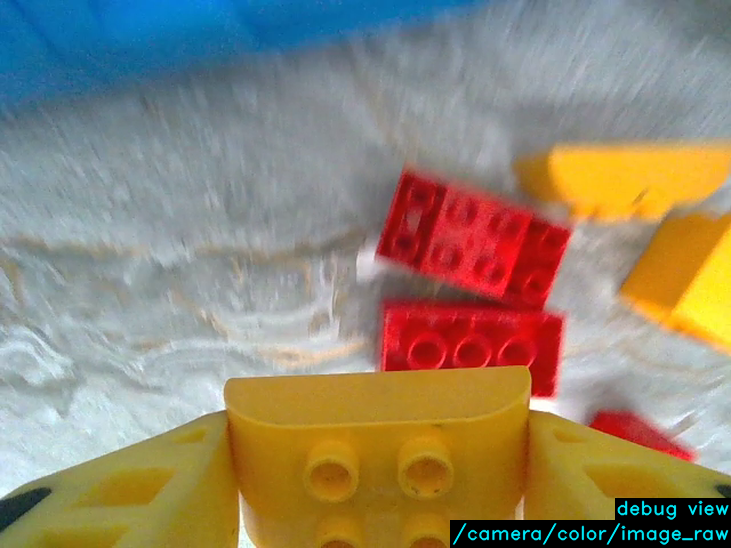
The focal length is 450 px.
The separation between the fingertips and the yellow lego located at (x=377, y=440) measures 1.8 cm.
